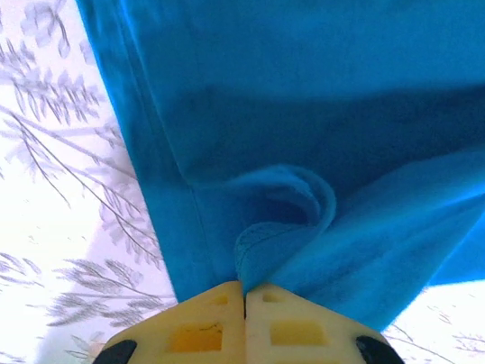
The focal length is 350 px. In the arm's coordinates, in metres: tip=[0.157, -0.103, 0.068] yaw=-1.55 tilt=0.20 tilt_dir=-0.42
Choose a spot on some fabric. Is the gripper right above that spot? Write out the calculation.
Fabric: pixel (319, 107)
Spot straight below the gripper: (233, 220)
Offset right in the picture ~ 0.034 m
Offset up in the picture ~ 0.044 m
Picture right, in the arm's axes = (cos(yaw), sin(yaw)) = (cos(-1.55), sin(-1.55)) = (0.021, -1.000)
Picture up, in the arm's axes = (-sin(yaw), cos(yaw)) = (1.000, 0.021)
Move = offset right * picture right + offset up * picture up = 0.034 * (0.021, -1.000) + 0.044 * (1.000, 0.021) = (0.045, -0.033) m
Goal = tip + move = (0.157, -0.103) + (0.045, -0.033) = (0.202, -0.136) m
Distance to move = sqrt(0.045**2 + (-0.033)**2) = 0.056 m
Lined up (within 0.02 m)? 0.056 >= 0.02, so no
